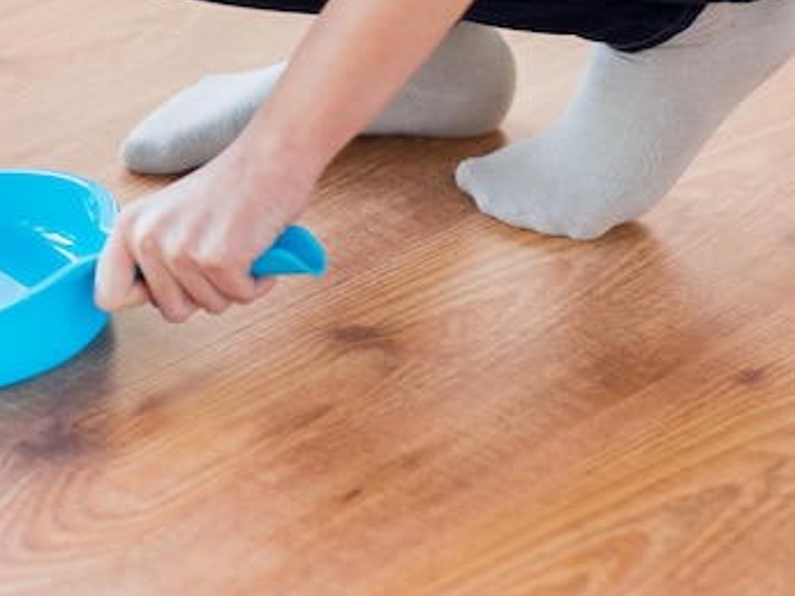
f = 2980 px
<question>I'd like the distance from the camera to the white sock at [414, 112].</question>
<answer>About 5.5 ft.</answer>
<question>distance from camera to pixel [768, 192]?</question>
<answer>About 5.3 ft.</answer>
<question>Camera distance of pixel [220, 333]?</question>
<answer>About 5.0 ft.</answer>
<question>What's the z-distance of pixel [33, 227] from the camera?</question>
<answer>About 5.1 ft.</answer>
<question>How far is pixel [578, 354] from where the picture was taken?</question>
<answer>About 4.9 ft.</answer>
